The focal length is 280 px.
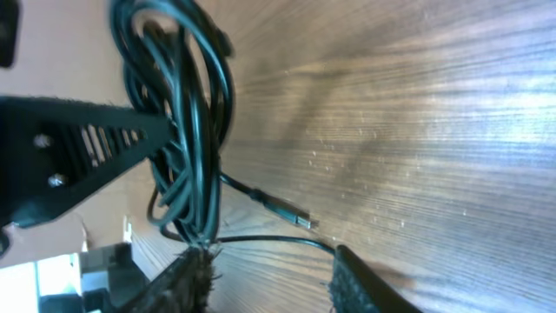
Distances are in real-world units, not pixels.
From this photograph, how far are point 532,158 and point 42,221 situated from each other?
0.26 metres

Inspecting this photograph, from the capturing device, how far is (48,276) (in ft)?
9.78

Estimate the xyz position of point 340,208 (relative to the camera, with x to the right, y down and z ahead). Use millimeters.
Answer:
(58, 47, 250)

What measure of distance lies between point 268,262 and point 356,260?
0.27 metres

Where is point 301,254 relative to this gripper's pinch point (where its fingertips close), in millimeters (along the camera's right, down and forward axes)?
(27, 67, 195)

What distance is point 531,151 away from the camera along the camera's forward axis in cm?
15.2

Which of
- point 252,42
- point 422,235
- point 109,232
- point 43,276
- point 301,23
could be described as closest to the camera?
point 422,235

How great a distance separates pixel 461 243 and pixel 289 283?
7.23 inches

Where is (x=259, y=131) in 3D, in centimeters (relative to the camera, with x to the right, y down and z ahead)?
(-1.9, -2.7, 33.1)

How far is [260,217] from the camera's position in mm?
340

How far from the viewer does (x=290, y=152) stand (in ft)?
0.96

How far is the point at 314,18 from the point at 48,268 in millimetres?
3912

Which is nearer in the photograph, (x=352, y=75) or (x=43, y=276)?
(x=352, y=75)

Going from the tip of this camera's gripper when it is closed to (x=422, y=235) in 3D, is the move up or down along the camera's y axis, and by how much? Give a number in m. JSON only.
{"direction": "down", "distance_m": 0.022}

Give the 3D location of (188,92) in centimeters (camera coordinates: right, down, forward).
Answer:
(-4.1, -3.0, 13.4)

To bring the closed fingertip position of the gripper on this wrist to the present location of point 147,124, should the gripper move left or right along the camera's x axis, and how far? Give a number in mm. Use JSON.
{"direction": "left", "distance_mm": 73}

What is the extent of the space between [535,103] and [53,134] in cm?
25.4

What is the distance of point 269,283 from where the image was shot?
33.3cm

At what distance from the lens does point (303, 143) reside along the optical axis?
279 mm

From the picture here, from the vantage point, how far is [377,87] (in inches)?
8.53

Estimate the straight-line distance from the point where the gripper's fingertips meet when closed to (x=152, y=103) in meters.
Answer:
0.12

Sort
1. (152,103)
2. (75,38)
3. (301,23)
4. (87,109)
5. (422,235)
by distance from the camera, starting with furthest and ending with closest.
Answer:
(75,38), (301,23), (422,235), (152,103), (87,109)

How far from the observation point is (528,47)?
15.1 centimetres

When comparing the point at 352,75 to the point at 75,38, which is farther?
the point at 75,38

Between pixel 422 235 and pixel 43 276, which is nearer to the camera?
pixel 422 235

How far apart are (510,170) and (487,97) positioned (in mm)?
44

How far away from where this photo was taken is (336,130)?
0.814 ft
